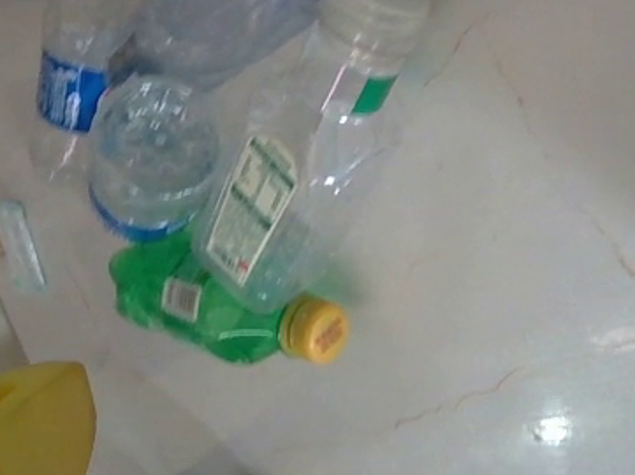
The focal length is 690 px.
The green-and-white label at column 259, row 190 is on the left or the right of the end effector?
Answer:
Easy: left.
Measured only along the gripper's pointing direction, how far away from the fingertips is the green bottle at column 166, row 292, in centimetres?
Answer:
22.7 centimetres along the approach axis.
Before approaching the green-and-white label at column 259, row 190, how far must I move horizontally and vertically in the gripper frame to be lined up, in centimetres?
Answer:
You'd move 4.7 centimetres to the left and 7.4 centimetres down.
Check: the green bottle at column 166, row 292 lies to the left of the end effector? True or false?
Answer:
True.
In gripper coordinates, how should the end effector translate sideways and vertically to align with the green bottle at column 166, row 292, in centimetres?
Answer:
The alignment correction needed for the green bottle at column 166, row 292 in the tool frame is 11.0 centimetres to the left and 16.2 centimetres down.
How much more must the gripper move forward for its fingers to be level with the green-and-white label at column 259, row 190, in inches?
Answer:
The green-and-white label at column 259, row 190: 7.2 inches.
